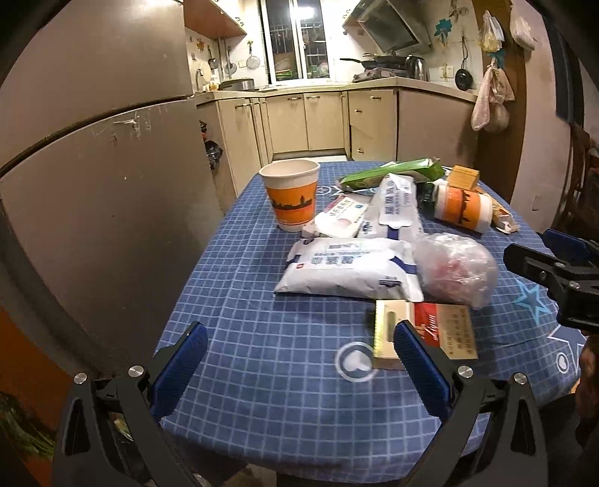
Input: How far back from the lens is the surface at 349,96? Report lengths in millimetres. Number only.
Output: 1593
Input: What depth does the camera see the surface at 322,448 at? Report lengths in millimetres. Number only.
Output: 115
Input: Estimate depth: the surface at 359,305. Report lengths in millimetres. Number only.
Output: 208
